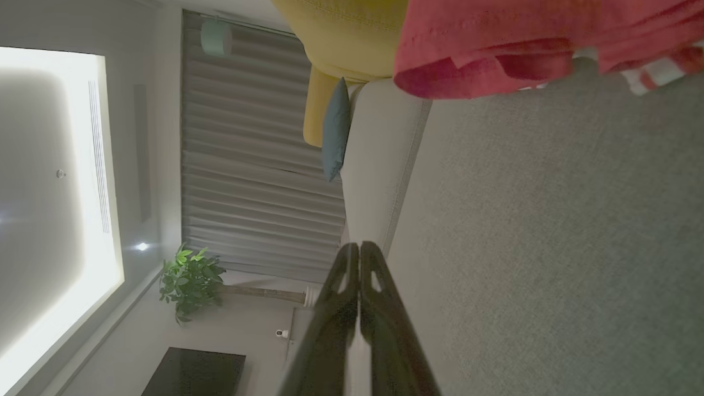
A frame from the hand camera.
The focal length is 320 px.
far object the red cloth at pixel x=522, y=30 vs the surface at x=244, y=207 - the surface at x=244, y=207
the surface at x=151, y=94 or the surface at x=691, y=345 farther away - the surface at x=151, y=94
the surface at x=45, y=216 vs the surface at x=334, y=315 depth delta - 2.3 meters
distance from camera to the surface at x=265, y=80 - 3.6 meters
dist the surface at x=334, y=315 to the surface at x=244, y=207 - 4.2 meters
